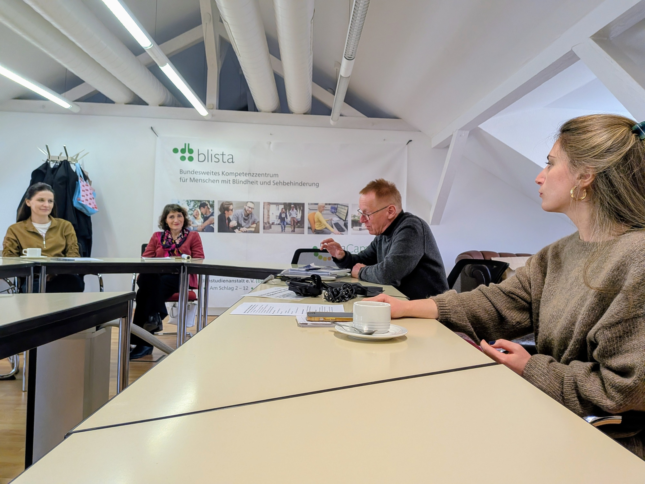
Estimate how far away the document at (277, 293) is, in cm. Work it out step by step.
Opposite edges: (247, 293), (304, 297)
True size: about 20.2 cm
Size in pixels = sqrt((304 - 247)^2 + (297 - 293)^2) = 57 px
Focal length: about 450 px
Depth = focal length * true size / size in pixels = 450 * 20.2 / 57 = 159.5 cm
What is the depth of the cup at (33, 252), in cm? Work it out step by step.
Opposite edges: (22, 252), (41, 252)
True size: about 12.4 cm
Size in pixels = 41 - 22 = 19 px
Depth = focal length * true size / size in pixels = 450 * 12.4 / 19 = 293.7 cm
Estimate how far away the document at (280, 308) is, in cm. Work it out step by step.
Opposite edges: (236, 307), (343, 310)
True size: about 29.5 cm
Size in pixels = sqrt((343 - 236)^2 + (310 - 307)^2) = 107 px
Depth = focal length * true size / size in pixels = 450 * 29.5 / 107 = 124.1 cm
